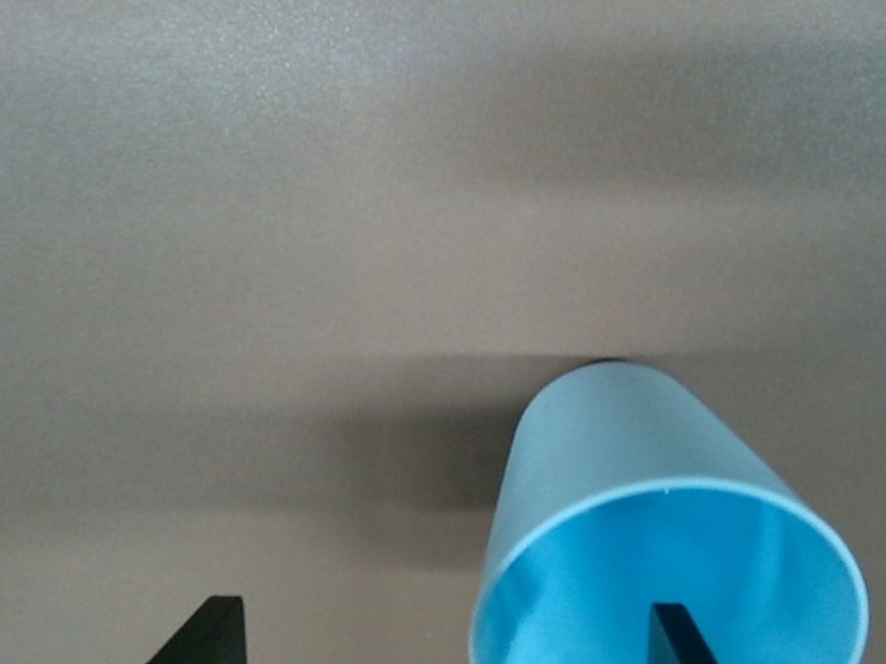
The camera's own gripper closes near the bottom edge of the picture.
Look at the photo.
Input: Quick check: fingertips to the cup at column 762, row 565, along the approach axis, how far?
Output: Looks like 0.7 centimetres.
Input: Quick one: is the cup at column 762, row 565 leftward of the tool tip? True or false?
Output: False.
